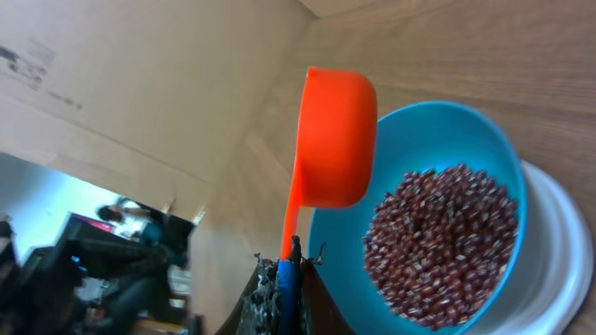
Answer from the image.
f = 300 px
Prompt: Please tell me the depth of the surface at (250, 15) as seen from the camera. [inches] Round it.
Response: 33 in

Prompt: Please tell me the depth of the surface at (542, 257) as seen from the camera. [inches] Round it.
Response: 7 in

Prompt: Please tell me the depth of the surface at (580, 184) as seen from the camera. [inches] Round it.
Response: 8 in

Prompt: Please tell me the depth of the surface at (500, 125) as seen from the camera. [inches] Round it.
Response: 11 in

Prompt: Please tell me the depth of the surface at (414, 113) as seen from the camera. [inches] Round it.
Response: 9 in

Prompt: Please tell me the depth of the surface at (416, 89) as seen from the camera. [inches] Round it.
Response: 15 in

